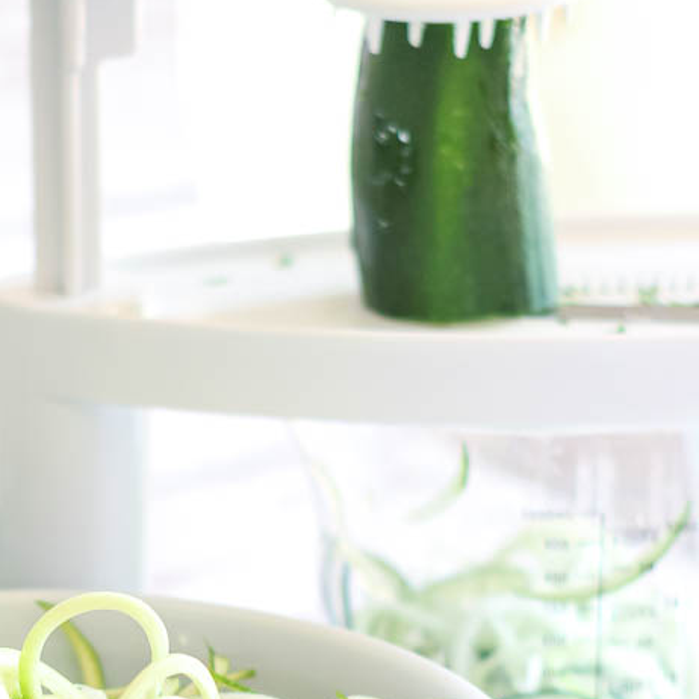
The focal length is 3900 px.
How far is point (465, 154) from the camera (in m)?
1.101
